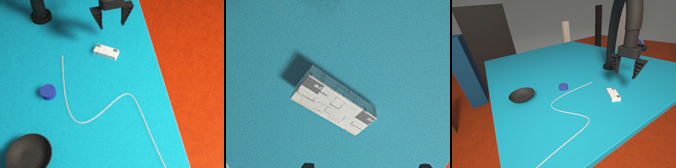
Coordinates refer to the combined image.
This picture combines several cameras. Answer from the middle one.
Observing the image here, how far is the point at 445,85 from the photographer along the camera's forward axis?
0.220 metres

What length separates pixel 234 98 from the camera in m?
0.261

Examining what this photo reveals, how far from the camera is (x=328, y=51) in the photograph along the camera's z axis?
0.213m

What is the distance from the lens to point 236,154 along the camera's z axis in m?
0.327

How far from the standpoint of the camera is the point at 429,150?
0.926ft

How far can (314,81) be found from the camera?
21.0 centimetres

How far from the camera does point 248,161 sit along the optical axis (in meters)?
0.335
